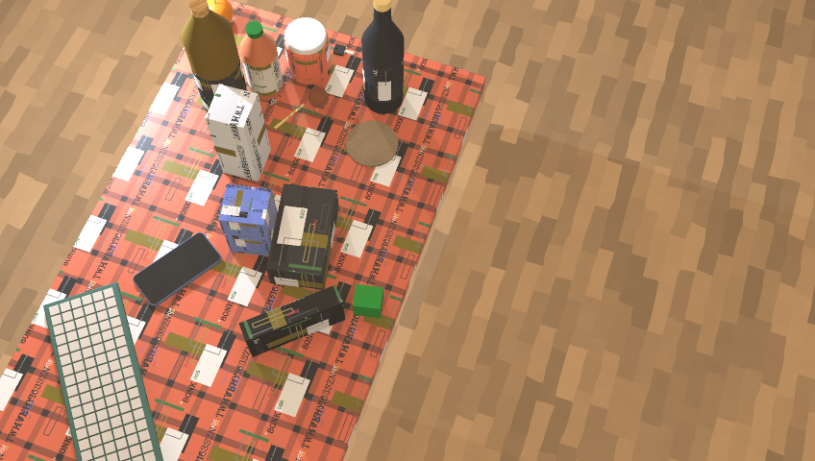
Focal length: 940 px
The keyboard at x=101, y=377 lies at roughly 1.57m from the camera.
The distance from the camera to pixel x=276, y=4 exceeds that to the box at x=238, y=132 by 1.29m.
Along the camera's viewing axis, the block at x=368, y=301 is 1.61m out.
